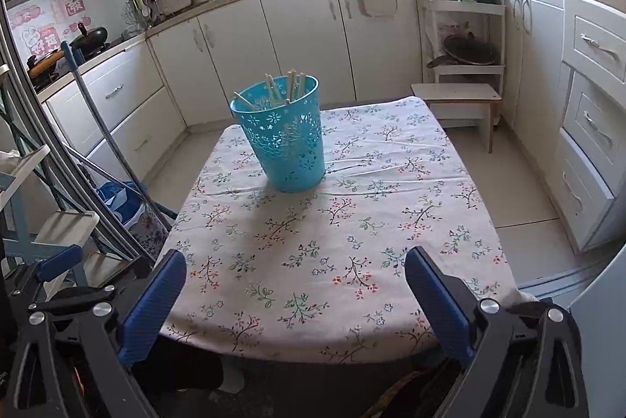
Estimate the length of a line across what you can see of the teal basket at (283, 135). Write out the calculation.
True size ≈ 11.1 cm
Edges: (248, 140), (321, 131)
Size in pixels = √((321 - 248)² + (140 - 131)²) = 74 px
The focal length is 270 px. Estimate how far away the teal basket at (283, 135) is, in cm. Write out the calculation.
Depth = focal length · true size / size in pixels = 270 · 11.1 / 74 = 40.5 cm
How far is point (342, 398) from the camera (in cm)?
48.1
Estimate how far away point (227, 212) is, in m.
0.445
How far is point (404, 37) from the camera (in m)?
1.114
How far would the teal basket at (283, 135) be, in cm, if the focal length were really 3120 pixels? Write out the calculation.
Depth = focal length · true size / size in pixels = 3120 · 11.1 / 74 = 468.0 cm
